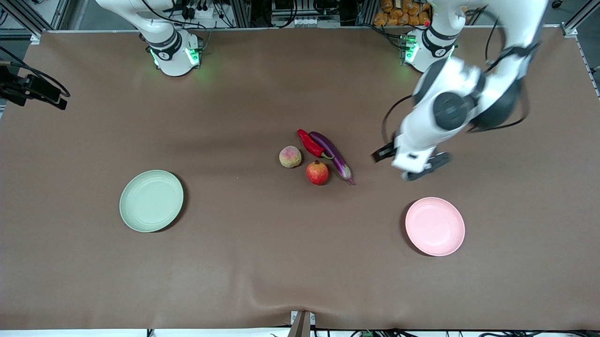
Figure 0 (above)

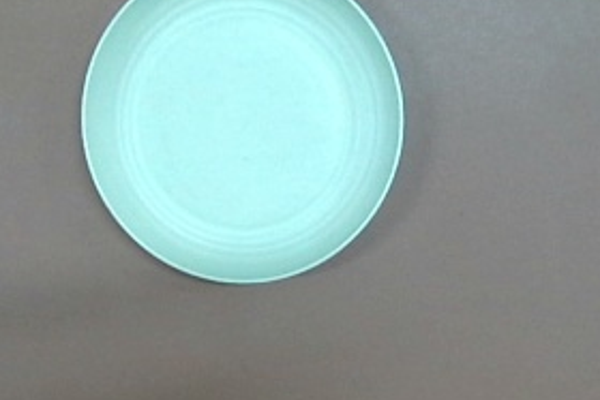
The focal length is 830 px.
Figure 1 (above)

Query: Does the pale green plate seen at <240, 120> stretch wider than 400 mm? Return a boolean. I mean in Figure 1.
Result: false
